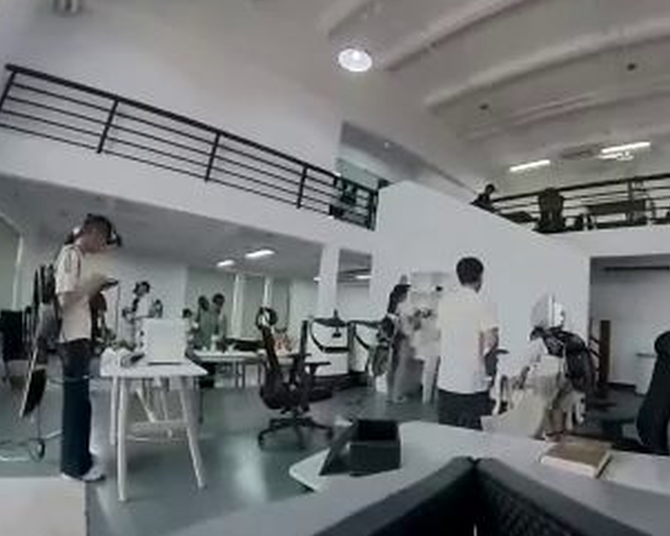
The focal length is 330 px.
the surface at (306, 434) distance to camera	313.0 cm
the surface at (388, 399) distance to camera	450.2 cm
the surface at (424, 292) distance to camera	513.3 cm
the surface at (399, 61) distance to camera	648.5 cm
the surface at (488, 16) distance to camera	478.9 cm
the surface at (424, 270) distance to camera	532.2 cm
